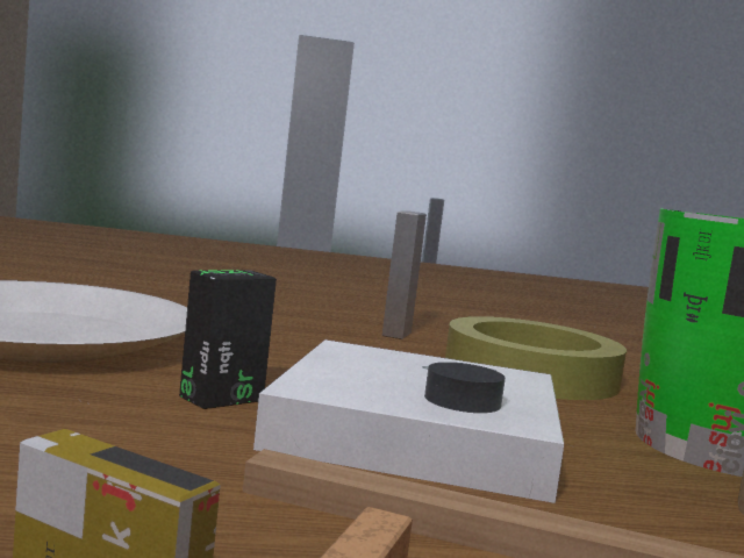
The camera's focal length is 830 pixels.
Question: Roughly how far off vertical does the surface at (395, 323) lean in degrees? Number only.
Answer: 0

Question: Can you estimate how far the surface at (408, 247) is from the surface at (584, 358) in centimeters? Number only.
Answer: 14.9

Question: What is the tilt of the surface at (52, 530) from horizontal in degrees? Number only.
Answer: 90

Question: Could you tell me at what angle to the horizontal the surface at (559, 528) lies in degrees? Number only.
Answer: 2

